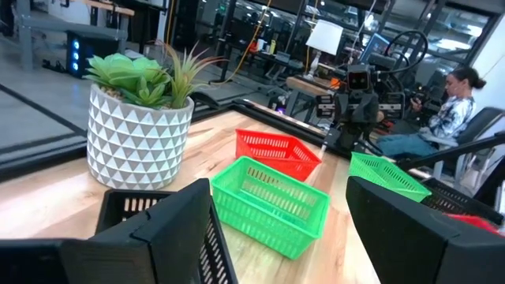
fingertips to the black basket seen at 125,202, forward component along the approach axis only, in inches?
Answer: 5.5 inches
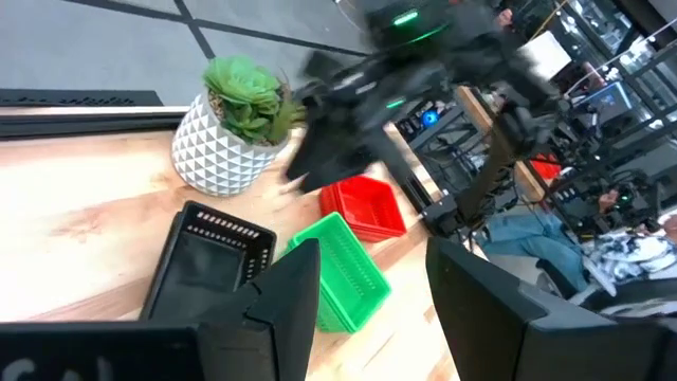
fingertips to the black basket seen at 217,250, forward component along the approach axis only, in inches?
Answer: 11.8 inches
